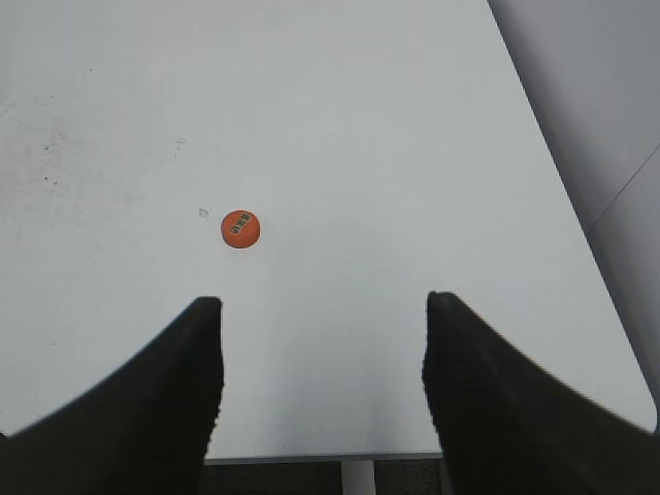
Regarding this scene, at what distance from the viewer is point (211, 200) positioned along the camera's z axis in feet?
1.34

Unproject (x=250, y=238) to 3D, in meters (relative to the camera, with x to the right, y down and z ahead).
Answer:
(-0.062, 0.007, 0.381)

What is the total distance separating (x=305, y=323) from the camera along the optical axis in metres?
0.35

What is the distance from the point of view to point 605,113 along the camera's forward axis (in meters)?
0.45

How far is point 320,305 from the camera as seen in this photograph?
14.27 inches

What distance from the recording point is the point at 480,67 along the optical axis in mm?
543

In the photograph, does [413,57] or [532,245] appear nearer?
[532,245]

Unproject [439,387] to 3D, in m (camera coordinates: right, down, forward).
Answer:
(0.023, 0.034, 0.108)

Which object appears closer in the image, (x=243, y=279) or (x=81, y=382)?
(x=81, y=382)

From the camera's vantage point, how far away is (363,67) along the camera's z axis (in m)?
0.53

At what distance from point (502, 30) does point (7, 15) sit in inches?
22.02

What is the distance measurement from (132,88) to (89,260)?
7.58 inches

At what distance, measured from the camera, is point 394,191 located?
0.43 metres

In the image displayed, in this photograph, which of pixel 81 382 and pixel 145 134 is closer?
pixel 81 382

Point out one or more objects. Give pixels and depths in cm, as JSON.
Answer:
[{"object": "table", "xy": [361, 155], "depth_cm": 45.4}]

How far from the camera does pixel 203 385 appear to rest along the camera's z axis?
0.329 ft

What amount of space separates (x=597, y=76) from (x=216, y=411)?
1.554ft

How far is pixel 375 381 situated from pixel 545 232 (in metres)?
0.20
